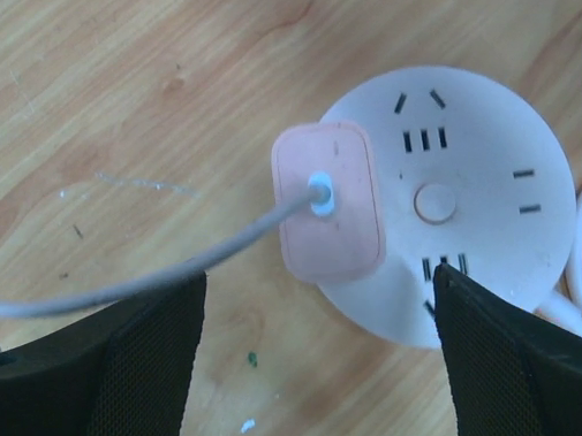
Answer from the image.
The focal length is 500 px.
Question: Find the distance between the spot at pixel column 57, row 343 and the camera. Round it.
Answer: ~4 inches.

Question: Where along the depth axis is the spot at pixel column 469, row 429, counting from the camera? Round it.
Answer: ~4 inches.

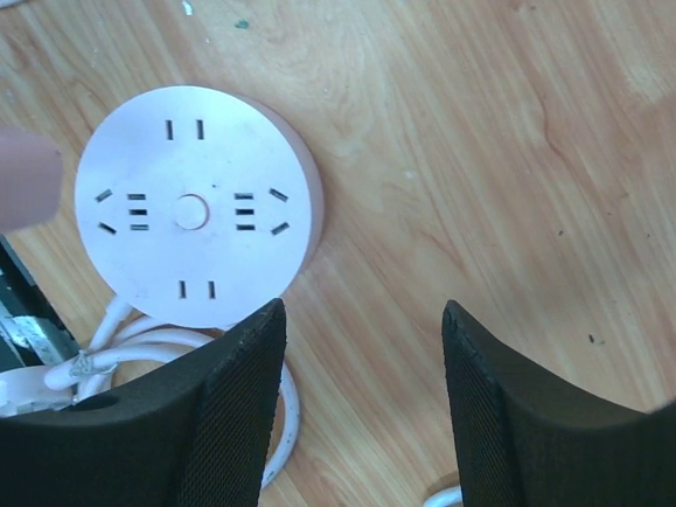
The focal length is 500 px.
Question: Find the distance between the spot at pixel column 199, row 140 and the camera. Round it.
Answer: ~8 inches.

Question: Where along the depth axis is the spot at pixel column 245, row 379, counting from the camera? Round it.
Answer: ~4 inches.

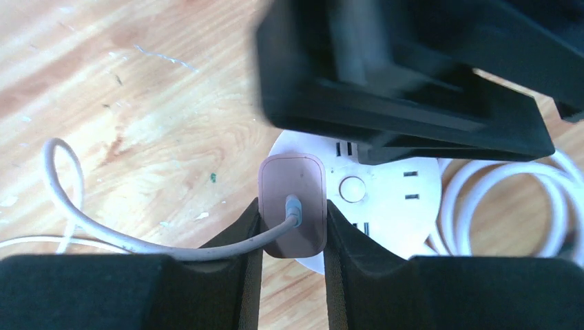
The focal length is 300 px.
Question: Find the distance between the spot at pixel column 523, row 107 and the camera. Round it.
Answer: ~4 inches.

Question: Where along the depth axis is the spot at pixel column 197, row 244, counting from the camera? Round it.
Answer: ~8 inches.

